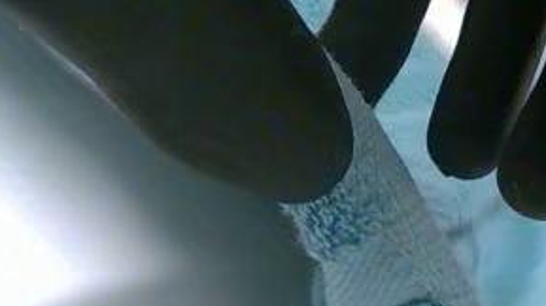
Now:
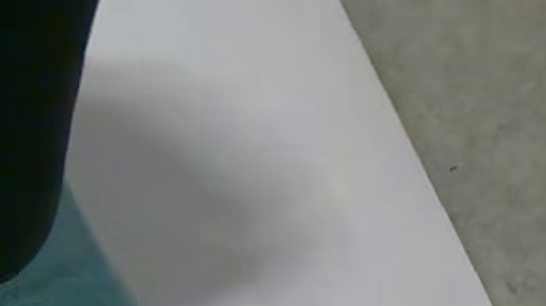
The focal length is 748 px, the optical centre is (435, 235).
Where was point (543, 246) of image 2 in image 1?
out of view
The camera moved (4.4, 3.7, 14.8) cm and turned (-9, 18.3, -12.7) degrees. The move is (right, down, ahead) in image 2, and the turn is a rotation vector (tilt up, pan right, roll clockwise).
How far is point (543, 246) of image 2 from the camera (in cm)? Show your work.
In image 1: out of view, so can't triangulate
Depth ≈ 52.5 cm
